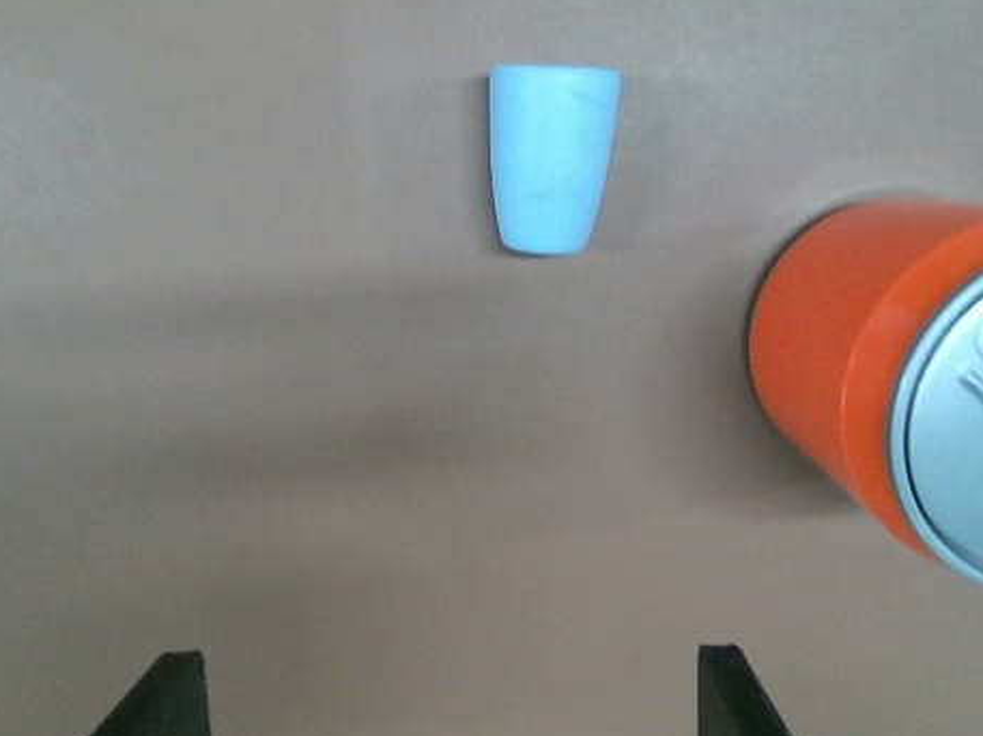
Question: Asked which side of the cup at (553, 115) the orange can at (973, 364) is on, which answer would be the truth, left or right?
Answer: right

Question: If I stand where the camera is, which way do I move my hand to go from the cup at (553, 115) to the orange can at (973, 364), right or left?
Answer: right

